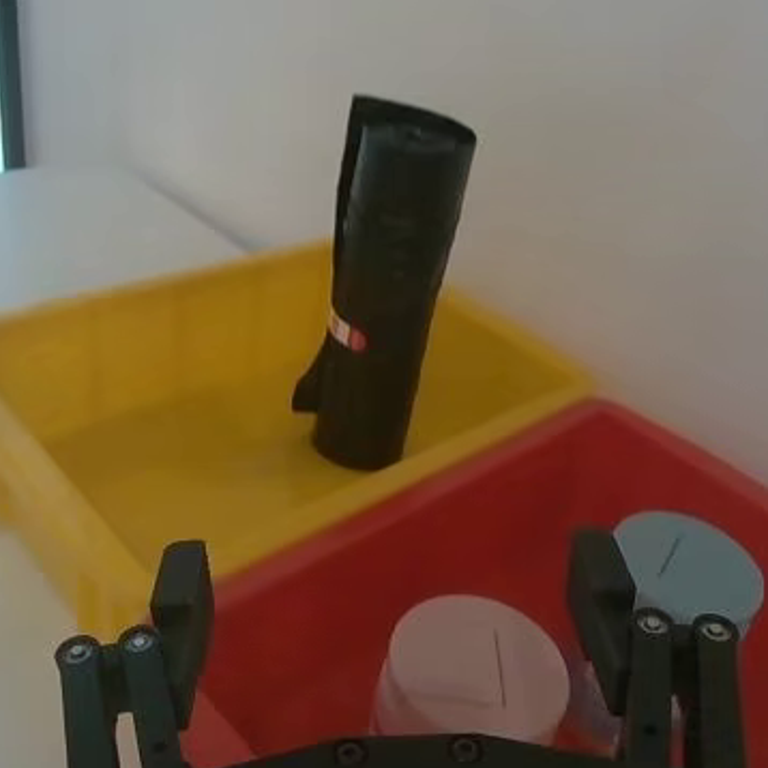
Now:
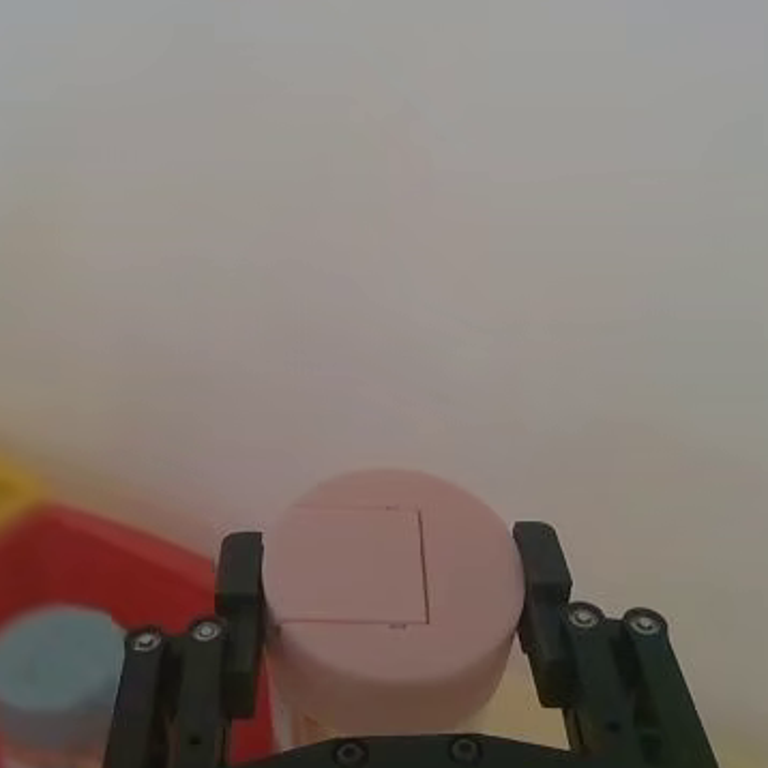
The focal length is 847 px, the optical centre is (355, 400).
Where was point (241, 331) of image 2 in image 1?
out of view
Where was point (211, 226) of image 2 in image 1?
out of view
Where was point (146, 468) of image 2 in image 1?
[696, 383]
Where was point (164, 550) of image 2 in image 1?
[736, 474]
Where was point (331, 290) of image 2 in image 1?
out of view
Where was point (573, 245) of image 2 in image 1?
out of view
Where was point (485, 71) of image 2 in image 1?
out of view
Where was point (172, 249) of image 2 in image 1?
out of view
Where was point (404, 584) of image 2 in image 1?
out of view
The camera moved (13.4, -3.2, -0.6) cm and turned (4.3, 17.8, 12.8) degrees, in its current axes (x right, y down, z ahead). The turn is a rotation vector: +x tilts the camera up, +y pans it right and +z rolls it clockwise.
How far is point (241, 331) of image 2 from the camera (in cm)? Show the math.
Match in image 1: out of view, so can't triangulate
Depth by eye: about 35.9 cm
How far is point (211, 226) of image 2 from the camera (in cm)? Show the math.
Match in image 1: out of view, so can't triangulate
Depth by eye: about 34.3 cm
